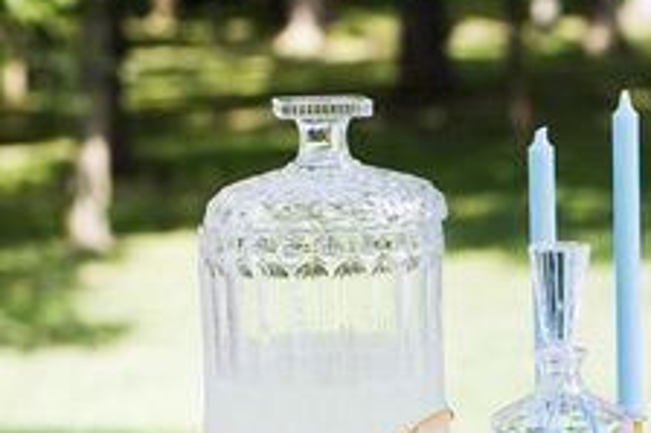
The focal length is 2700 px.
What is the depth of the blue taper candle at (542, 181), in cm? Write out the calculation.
Edges: (540, 127), (543, 248)
Physical size: about 11.4 cm
Apparent size = sqrt((543 - 540)^2 + (248 - 127)^2) = 121 px
Depth = focal length * physical size / apparent size = 2700 * 11.4 / 121 = 254.4 cm
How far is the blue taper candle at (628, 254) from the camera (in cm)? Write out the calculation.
Edges: (626, 90), (630, 417)
Physical size: about 31.7 cm
Apparent size = sqrt((630 - 626)^2 + (417 - 90)^2) = 327 px
Depth = focal length * physical size / apparent size = 2700 * 31.7 / 327 = 261.7 cm
